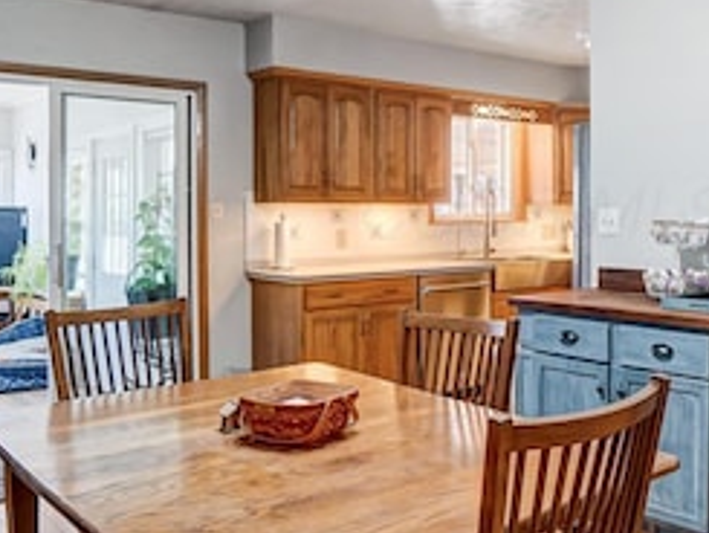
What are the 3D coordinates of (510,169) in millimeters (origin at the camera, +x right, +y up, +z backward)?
(1243, 767, -6795)

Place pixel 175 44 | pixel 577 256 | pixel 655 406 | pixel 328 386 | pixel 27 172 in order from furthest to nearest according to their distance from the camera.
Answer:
pixel 27 172 > pixel 577 256 > pixel 175 44 > pixel 328 386 > pixel 655 406

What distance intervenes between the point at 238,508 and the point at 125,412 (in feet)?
2.73

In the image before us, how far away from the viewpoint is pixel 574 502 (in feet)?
4.79

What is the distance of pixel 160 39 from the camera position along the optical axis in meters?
5.26

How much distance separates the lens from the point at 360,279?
5347 millimetres

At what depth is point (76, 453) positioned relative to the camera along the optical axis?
2074 millimetres

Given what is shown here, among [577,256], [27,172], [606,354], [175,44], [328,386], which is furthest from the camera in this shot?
[27,172]

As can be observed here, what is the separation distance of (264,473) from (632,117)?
8.79 ft

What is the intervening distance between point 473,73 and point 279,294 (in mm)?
2133

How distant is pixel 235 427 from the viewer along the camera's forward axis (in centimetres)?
221

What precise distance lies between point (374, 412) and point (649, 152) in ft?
6.93

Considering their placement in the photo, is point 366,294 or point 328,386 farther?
point 366,294

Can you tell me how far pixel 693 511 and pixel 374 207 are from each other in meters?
3.54

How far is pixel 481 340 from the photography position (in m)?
2.63

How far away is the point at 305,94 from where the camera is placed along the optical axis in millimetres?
5411

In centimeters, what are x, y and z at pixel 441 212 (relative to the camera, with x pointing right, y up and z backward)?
(66, 40, -646)

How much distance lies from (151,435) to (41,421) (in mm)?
331

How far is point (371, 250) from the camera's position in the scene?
20.3 ft

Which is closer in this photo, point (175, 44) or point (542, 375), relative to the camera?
point (542, 375)

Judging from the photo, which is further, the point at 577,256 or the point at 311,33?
the point at 577,256

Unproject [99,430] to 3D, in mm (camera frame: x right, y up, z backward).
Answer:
(-567, -375, -2258)

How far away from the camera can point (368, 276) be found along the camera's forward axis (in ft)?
17.7
